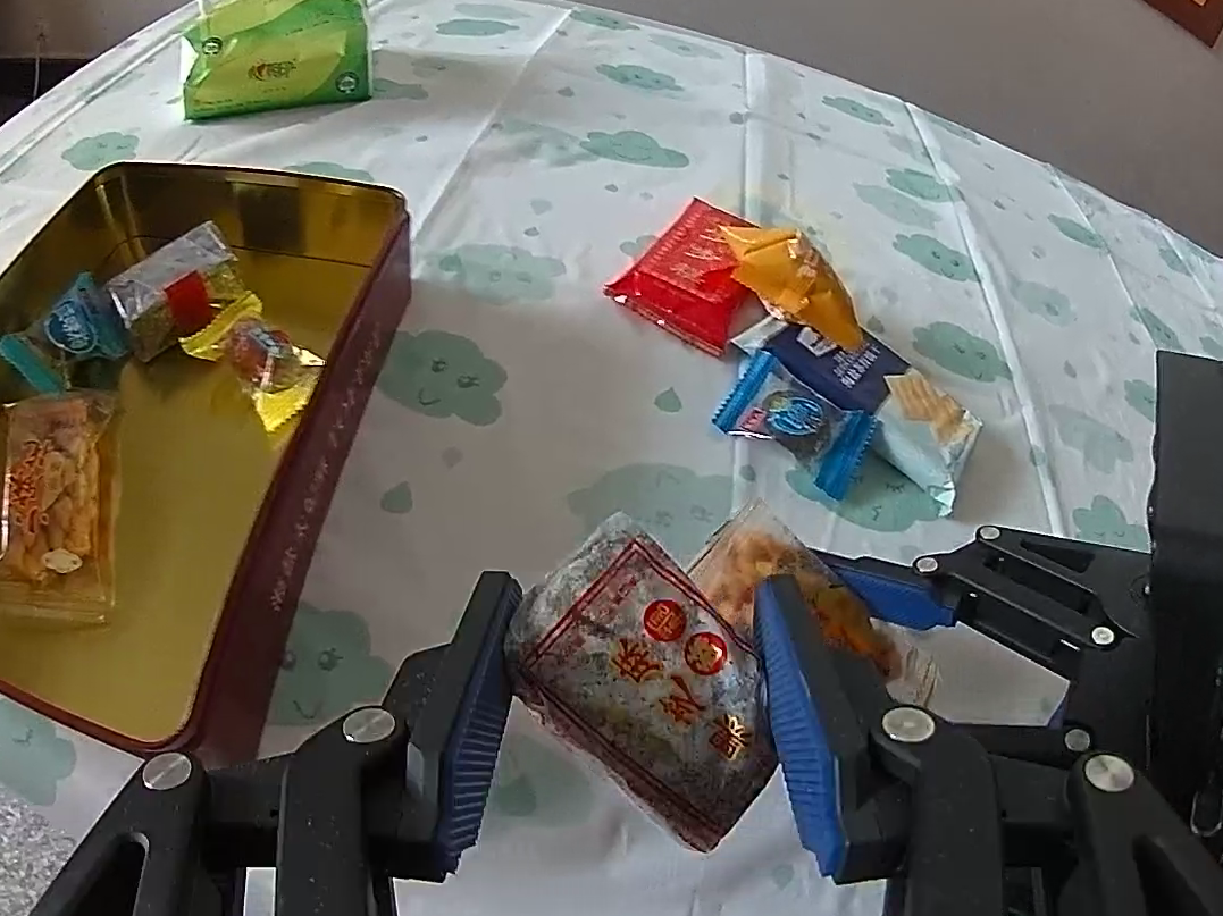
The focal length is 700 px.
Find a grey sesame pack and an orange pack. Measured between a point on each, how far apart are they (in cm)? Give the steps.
Grey sesame pack: pixel (646, 689), depth: about 10.6 cm
Orange pack: pixel (794, 280), depth: about 31.4 cm
Gap in the image plane: about 12.7 cm
Depth gap = 31.4 - 10.6 = 20.8 cm
Distance = sqrt(gap in the image plane^2 + depth gap^2) = sqrt(12.7^2 + 20.8^2) = 24.4 cm
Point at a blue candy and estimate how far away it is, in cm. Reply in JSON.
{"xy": [788, 422], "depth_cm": 28.3}
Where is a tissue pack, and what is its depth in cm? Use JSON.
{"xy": [277, 53], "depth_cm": 36.3}
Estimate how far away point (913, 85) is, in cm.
115.9
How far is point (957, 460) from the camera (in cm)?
29.2
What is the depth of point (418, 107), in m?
0.416
